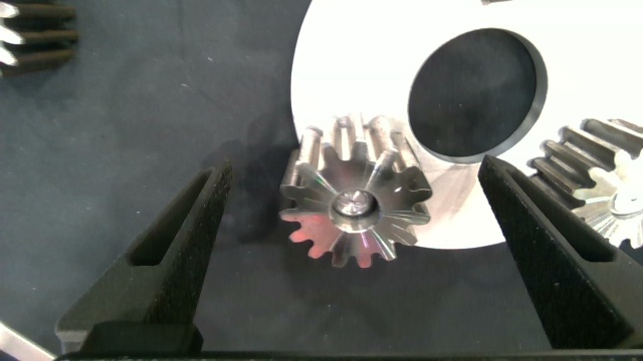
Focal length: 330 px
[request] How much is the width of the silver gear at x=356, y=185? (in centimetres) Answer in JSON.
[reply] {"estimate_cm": 4.6}
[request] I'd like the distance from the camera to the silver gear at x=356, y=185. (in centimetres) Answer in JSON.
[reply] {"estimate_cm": 10.0}
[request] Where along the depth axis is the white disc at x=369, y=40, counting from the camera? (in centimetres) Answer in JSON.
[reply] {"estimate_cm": 11.5}
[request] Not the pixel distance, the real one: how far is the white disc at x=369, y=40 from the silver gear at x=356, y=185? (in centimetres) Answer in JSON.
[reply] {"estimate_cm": 5.4}
